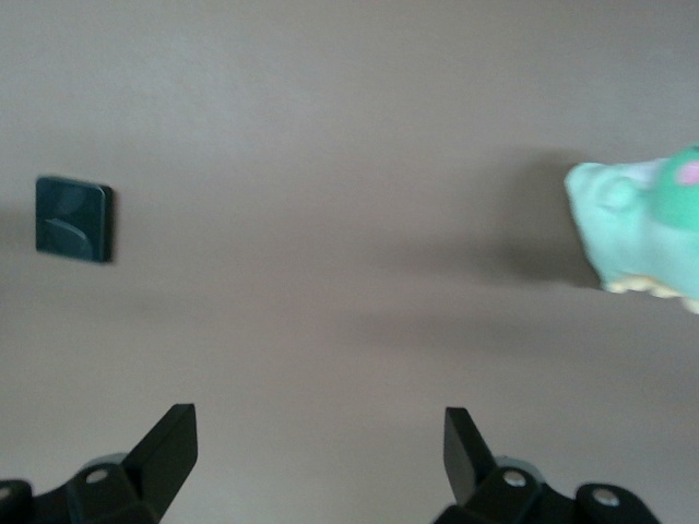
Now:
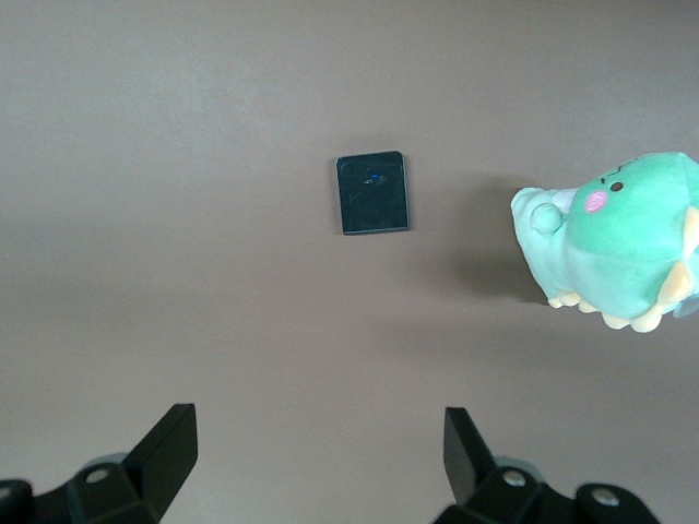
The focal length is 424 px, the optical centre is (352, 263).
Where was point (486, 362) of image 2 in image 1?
[533, 352]
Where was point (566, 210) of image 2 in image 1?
[644, 185]
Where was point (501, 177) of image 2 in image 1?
[552, 151]
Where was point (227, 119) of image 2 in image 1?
[256, 87]
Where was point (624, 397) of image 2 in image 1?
[678, 388]
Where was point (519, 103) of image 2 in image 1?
[579, 69]
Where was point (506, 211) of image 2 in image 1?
[558, 188]
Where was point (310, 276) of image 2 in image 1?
[346, 261]
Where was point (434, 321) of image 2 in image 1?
[479, 308]
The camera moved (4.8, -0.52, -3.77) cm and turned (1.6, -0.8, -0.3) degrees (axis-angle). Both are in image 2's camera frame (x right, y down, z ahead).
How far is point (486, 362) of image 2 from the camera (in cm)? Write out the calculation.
In image 1: (533, 352)
Lens distortion: small
With the camera's turn undone = (533, 352) rotated by (-1.6, 0.8, 0.3) degrees = (541, 366)
Disparity in x = 541 - 486 = 55 px
Pixels from centre = 541 - 352 = 189 px
Depth = (focal length * move right - pixels from centre * move ahead) / disparity = (424 * 4.8 - 189 * (-3.77)) / 55 = (2035.2 - (-712.53)) / 55 = 2747.73 / 55 = 50.0 cm
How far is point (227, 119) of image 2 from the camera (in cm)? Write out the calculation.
In image 1: (256, 87)
Lens distortion: small
With the camera's turn undone = (256, 87) rotated by (-1.6, 0.8, 0.3) degrees = (264, 101)
Disparity in x = 264 - 227 = 37 px
Pixels from centre = 264 - 352 = -88 px
Depth = (focal length * move right - pixels from centre * move ahead) / disparity = (424 * 4.8 - (-88) * (-3.77)) / 37 = (2035.2 - 331.76) / 37 = 1703.44 / 37 = 46.0 cm
